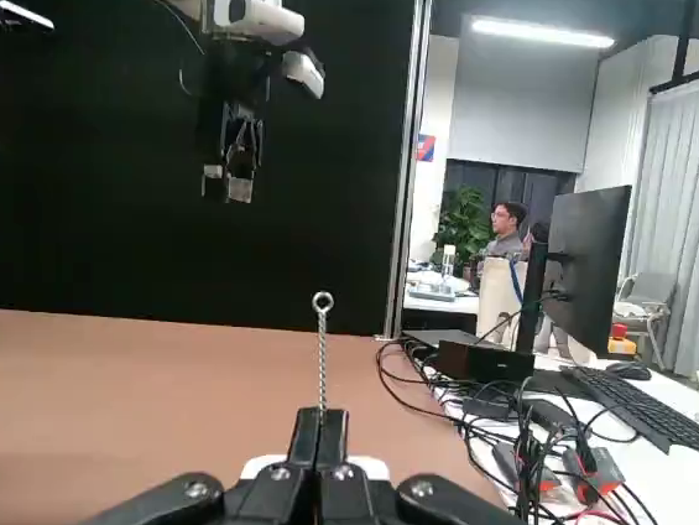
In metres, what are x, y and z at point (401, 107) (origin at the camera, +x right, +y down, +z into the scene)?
(0.140, -0.418, 1.290)

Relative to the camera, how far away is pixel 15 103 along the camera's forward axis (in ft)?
4.082

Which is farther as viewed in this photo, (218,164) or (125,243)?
(125,243)

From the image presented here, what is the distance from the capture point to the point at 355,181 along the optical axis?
1.315 meters

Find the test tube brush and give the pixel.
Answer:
[322,355]

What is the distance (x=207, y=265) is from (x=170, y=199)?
203 millimetres

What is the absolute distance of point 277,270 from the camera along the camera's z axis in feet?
4.396

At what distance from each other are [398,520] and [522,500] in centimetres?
58.2

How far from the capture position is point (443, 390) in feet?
3.284

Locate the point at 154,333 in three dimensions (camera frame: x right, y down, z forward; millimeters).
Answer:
(-496, 181, 1212)

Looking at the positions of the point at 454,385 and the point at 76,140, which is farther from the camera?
the point at 76,140

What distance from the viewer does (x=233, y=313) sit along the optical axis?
1.348m

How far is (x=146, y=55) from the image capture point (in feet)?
4.099

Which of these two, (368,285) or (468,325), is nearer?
(368,285)

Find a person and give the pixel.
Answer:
[505, 230]

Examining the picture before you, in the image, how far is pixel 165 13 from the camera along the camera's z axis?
4.060 ft

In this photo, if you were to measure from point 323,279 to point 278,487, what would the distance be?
4.096 feet

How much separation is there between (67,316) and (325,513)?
1.419m

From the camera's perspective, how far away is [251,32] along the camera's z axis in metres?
0.422
